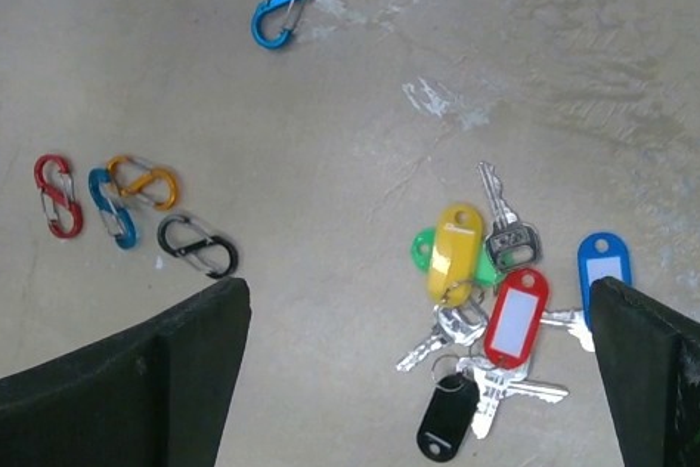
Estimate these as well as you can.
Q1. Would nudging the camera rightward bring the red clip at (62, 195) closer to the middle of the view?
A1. no

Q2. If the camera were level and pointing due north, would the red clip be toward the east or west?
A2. west

